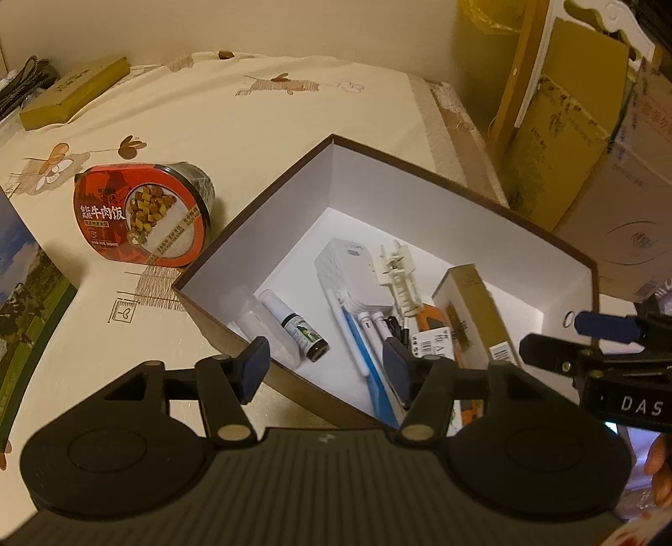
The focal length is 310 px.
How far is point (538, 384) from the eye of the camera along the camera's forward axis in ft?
0.229

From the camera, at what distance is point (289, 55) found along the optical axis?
786 millimetres

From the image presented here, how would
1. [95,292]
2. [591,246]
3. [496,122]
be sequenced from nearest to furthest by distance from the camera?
1. [95,292]
2. [591,246]
3. [496,122]

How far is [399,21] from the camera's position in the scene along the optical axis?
2.130 ft

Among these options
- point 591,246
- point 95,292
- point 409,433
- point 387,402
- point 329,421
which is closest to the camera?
point 409,433

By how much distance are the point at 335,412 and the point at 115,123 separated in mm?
773

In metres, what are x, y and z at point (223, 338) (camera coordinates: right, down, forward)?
(-0.078, 0.054, 0.224)

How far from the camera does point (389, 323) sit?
0.979 feet

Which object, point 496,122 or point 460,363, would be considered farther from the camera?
point 496,122

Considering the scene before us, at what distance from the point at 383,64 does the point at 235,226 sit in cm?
79.7

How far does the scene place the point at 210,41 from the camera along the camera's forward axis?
754 mm

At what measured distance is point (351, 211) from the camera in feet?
1.342

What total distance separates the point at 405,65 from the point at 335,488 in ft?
3.202

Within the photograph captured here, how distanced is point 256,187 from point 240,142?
0.135 m

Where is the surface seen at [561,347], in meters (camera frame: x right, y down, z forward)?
(0.127, 0.044, 0.130)

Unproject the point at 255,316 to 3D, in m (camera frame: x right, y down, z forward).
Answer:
(-0.067, 0.047, 0.292)

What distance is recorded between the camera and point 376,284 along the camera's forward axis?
1.023 feet

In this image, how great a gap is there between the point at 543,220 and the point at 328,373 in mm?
390

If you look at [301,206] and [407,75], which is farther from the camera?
[407,75]

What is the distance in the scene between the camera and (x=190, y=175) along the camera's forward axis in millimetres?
312

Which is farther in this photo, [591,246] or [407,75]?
[407,75]

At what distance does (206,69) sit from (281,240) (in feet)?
2.402

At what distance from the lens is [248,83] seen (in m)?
0.672
